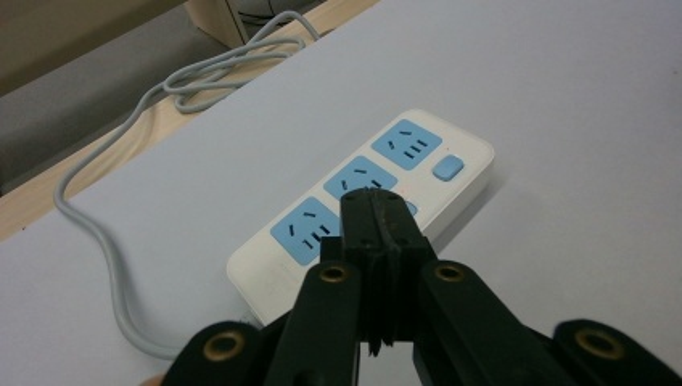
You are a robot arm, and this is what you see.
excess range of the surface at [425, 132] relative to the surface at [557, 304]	5 cm.
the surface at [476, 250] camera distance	21 cm.
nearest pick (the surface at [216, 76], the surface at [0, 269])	The surface at [0, 269].
